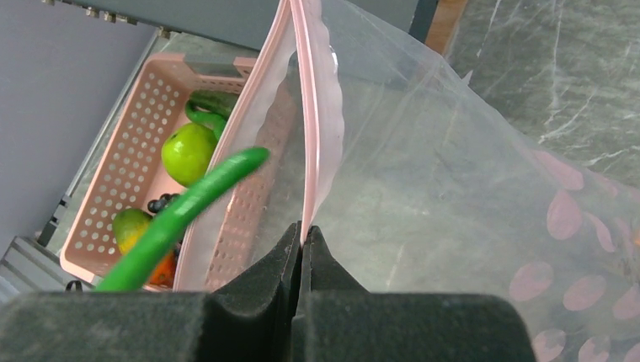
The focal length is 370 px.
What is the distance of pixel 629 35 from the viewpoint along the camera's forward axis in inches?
14.95

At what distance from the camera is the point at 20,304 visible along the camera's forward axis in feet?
0.11

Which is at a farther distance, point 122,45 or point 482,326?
point 122,45

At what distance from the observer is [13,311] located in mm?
32

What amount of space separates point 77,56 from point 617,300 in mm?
755

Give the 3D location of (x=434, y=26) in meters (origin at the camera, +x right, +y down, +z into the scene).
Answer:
(0.138, -0.186, 0.442)

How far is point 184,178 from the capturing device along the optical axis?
435 millimetres

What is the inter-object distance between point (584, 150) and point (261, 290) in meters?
0.40

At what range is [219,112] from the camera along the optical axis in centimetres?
49.3

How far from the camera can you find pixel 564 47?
0.40 m

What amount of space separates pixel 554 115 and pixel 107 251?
0.55m

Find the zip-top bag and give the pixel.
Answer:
(460, 197)

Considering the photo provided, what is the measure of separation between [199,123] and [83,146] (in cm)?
27.9

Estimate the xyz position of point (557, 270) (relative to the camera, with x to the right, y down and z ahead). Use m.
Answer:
(0.205, 0.077, 0.312)

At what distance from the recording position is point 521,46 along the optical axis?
0.41 metres

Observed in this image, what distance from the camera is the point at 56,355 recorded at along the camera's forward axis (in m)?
0.03

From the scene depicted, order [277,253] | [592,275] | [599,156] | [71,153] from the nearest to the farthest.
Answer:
[277,253] → [592,275] → [599,156] → [71,153]

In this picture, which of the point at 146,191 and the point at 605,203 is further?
the point at 146,191
